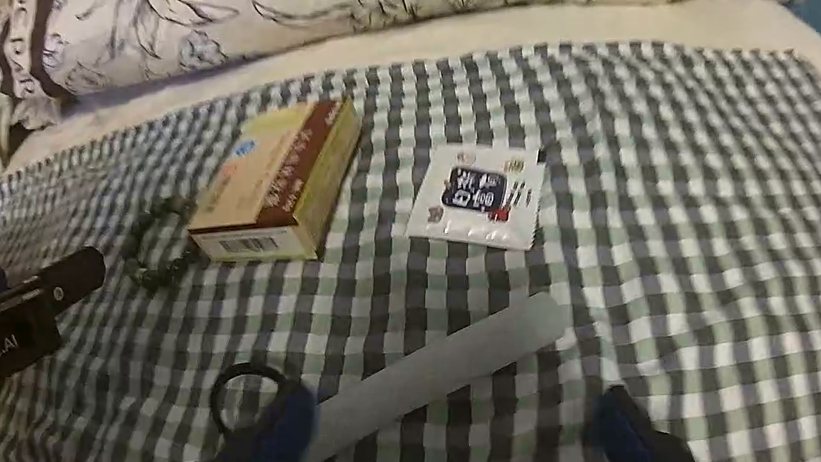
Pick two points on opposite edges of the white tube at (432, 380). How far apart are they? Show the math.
Real size ~ 2.2 cm
Edges: (417, 350), (441, 398)
Size in the image = sqrt((441 - 417)**2 + (398 - 350)**2) = 54 px
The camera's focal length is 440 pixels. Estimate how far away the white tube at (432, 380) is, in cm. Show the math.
Depth = focal length * real size / size in the image = 440 * 2.2 / 54 = 17.9 cm
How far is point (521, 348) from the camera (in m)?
0.180
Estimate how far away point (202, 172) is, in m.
0.272
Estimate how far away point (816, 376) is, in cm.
14.7
